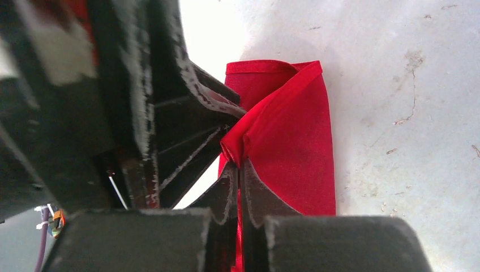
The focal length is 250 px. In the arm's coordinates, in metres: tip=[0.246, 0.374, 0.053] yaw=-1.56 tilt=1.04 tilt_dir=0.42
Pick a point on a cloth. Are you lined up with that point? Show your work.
Cloth: pixel (279, 136)
Where the gripper would land if it went straight down: (239, 163)
Offset right in the picture ≈ 0.019 m
Offset up in the picture ≈ 0.017 m
Picture right, in the arm's axes = (cos(yaw), sin(yaw)) = (cos(-1.56), sin(-1.56)) = (0.011, -1.000)
Picture up, in the arm's axes = (-sin(yaw), cos(yaw)) = (1.000, 0.011)
Move = offset right × picture right + offset up × picture up = 0.019 × (0.011, -1.000) + 0.017 × (1.000, 0.011) = (0.017, -0.019) m
Target = tip + move = (0.246, 0.374) + (0.017, -0.019) = (0.263, 0.355) m
Distance to move = √(0.017² + (-0.019)²) = 0.025 m
Lined up (within 0.02 m)? 0.025 ≥ 0.02, so no
